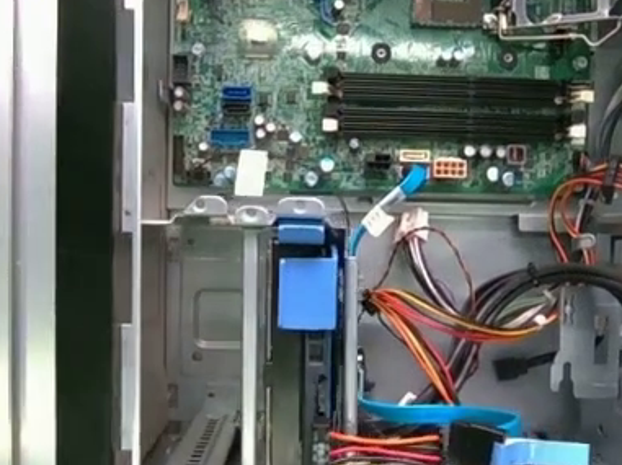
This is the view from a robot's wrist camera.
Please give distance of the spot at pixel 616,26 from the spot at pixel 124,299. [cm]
30.3 centimeters

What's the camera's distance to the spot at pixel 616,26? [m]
0.356 meters

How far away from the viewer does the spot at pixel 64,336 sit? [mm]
223 millimeters

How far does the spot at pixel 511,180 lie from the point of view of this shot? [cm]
37.2 centimeters

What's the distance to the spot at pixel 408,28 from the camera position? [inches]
15.0 inches

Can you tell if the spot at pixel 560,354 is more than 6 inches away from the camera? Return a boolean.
true

